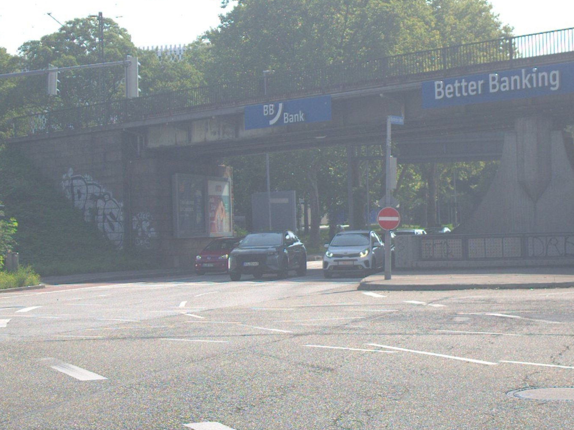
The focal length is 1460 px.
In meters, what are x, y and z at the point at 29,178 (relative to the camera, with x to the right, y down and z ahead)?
(-12.03, -1.70, 68.09)

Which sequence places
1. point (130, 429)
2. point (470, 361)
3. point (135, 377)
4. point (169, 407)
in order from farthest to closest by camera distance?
point (470, 361)
point (135, 377)
point (169, 407)
point (130, 429)

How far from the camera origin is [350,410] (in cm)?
1045

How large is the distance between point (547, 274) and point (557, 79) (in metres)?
8.62

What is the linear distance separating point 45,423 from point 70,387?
2.27 meters

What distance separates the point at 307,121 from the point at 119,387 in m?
42.4

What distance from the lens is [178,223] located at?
62721 mm

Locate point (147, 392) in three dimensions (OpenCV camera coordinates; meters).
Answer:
(-1.13, 1.43, 11.81)

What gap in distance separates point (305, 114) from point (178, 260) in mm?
11405

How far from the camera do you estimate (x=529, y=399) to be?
10.9 metres

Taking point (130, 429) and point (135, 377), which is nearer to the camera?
point (130, 429)

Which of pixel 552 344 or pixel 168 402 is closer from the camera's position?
pixel 168 402

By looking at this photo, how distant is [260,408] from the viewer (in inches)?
418

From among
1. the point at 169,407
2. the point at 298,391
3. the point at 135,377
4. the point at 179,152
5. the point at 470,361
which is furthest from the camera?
the point at 179,152

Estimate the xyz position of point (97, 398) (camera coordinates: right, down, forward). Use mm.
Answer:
(-1494, 1443, 11513)

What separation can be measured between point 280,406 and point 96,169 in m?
56.0

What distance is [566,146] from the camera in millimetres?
46667

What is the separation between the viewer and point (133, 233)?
63664mm

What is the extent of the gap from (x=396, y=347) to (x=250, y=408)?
5638mm

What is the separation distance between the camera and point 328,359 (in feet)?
47.8

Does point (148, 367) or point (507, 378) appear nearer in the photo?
point (507, 378)

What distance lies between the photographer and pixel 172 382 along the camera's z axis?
41.0 ft

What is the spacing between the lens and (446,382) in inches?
480
